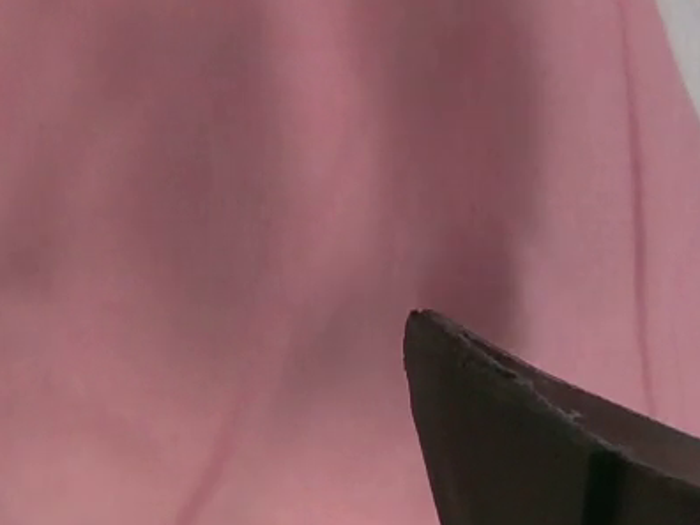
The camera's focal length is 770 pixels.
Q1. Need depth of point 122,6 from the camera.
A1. 136 mm or so.

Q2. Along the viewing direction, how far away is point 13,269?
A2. Approximately 154 mm.

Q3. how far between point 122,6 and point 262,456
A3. Around 102 mm, point to point.

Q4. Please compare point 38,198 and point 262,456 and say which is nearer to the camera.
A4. Should be point 38,198.

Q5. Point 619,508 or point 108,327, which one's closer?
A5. Point 619,508 is nearer.

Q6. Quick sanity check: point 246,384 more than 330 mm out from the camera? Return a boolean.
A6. False

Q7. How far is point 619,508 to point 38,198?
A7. Just about 117 mm.

